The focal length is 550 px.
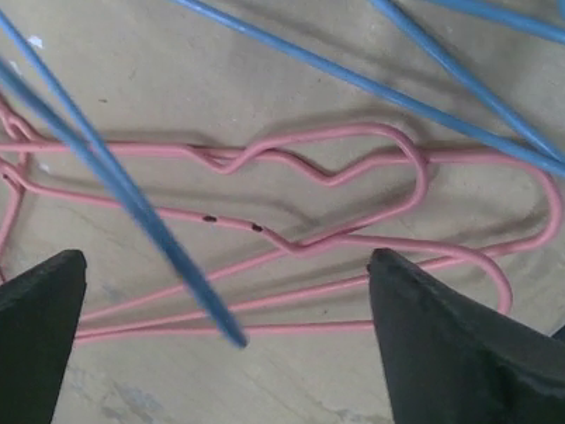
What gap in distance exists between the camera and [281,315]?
0.871ft

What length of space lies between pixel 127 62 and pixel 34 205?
0.13 m

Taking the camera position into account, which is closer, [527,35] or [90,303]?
[527,35]

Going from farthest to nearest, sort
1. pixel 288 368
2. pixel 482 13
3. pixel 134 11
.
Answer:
pixel 288 368, pixel 134 11, pixel 482 13

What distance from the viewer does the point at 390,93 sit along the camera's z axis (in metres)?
0.17

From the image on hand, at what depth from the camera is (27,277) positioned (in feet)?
0.38

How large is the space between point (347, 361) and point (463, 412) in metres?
0.19

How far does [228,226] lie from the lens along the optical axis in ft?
0.79

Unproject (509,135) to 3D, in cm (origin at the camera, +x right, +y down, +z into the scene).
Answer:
(6.9, -2.3, 16.8)

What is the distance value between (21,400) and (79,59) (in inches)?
5.85

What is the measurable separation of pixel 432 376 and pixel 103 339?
294 mm

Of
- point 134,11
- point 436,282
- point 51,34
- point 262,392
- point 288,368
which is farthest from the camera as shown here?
point 262,392

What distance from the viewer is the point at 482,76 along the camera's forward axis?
0.520 ft

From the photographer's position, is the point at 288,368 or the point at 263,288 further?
the point at 288,368

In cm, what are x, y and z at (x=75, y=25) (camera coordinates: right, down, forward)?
(-8.0, -7.2, 20.2)

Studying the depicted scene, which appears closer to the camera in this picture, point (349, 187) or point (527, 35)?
point (527, 35)

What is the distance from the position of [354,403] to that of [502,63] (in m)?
0.19

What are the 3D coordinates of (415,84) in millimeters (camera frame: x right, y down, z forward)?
(41, -39, 168)

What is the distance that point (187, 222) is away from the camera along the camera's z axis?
0.25m

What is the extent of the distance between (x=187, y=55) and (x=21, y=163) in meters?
0.13

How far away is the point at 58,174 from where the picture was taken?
26.4 centimetres

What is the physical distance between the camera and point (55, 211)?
28.5 centimetres

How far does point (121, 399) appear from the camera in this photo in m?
0.40
